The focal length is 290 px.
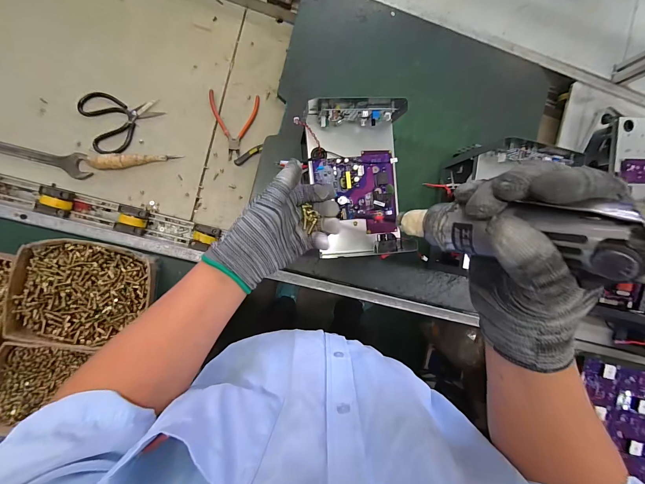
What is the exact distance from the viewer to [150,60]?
630 mm

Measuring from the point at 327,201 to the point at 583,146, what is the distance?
28.78 inches

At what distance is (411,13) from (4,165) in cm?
89.9

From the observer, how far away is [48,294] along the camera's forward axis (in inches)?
19.70

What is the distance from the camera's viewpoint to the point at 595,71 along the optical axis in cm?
70.8

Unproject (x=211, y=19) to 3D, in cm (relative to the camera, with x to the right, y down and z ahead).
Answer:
(-25.0, -50.1, 65.1)

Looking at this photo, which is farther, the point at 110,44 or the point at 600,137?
the point at 600,137

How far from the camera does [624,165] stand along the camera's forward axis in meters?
0.650

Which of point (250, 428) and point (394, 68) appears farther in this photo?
point (394, 68)

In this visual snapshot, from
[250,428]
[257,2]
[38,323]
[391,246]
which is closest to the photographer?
[250,428]

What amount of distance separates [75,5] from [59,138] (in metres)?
0.293

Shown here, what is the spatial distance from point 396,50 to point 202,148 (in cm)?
46.8

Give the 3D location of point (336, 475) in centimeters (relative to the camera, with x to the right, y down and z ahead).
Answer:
(1.0, 16.4, 20.4)

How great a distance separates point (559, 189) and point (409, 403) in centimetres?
25.5

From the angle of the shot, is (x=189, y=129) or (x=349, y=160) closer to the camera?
(x=349, y=160)

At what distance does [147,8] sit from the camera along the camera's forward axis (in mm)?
630

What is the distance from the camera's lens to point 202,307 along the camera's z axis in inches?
12.17

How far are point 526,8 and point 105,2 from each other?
957 millimetres

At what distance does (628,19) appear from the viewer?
0.714 meters

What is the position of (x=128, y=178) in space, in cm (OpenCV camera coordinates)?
(-42.1, -13.8, 62.9)

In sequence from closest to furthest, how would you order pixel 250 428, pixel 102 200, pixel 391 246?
pixel 250 428 < pixel 391 246 < pixel 102 200

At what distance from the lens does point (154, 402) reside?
287 millimetres

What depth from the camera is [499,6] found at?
68.7 centimetres
